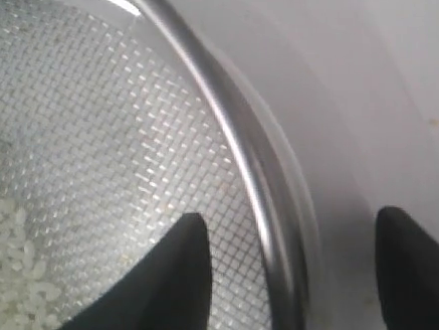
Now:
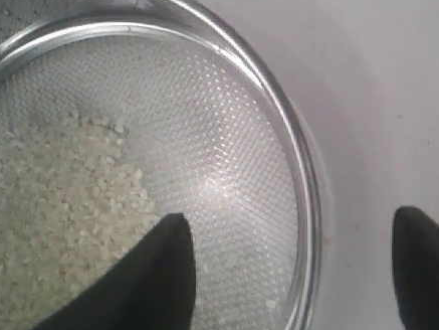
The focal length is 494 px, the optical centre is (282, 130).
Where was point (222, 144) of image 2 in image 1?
[149, 169]
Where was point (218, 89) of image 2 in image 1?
[141, 78]
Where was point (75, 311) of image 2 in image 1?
on the gripper
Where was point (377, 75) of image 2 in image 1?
[399, 52]
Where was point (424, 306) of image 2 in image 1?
on the gripper
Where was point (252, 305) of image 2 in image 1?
out of view
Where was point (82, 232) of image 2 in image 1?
out of view
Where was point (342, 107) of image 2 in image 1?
[341, 105]
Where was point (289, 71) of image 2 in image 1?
[256, 48]
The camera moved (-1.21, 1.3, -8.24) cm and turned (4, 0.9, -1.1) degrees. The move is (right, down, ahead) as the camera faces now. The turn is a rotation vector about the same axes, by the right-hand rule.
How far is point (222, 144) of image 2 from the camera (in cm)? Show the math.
In image 1: (149, 169)
Lens distortion: small
Without the rotation = (149, 169) rotated by (-4, -0.9, 1.1) degrees = (138, 202)
Disparity in x = 138 - 222 = -84 px
Pixels from centre = 138 - 282 = -144 px
Depth = (focal length * move right - pixels from centre * move ahead) / disparity = (494 * (-1.21) - (-144) * (-8.24)) / (-84) = (-597.74 - 1186.56) / (-84) = -1784.3 / (-84) = 21.2 cm
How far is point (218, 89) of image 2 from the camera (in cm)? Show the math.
In image 1: (141, 78)
Lens distortion: small
Without the rotation = (141, 78) rotated by (-4, -0.9, 1.1) degrees = (134, 110)
Disparity in x = 134 - 218 = -84 px
Pixels from centre = 134 - 282 = -148 px
Depth = (focal length * move right - pixels from centre * move ahead) / disparity = (494 * (-1.21) - (-148) * (-8.24)) / (-84) = (-597.74 - 1219.52) / (-84) = -1817.26 / (-84) = 21.6 cm
